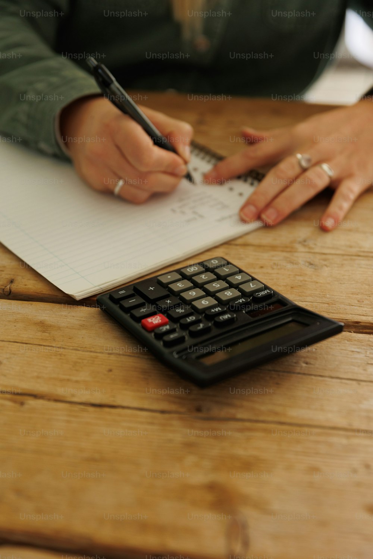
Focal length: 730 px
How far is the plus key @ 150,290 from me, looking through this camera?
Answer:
18.6 in
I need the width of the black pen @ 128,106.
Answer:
0.5 in
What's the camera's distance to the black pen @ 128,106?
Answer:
23.1 in
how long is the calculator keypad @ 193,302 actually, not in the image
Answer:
3.8 in
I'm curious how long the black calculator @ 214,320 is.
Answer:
5.8 in
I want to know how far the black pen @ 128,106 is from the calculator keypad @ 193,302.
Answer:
8.1 in
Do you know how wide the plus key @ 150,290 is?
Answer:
0.6 in
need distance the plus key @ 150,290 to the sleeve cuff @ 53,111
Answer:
9.9 in
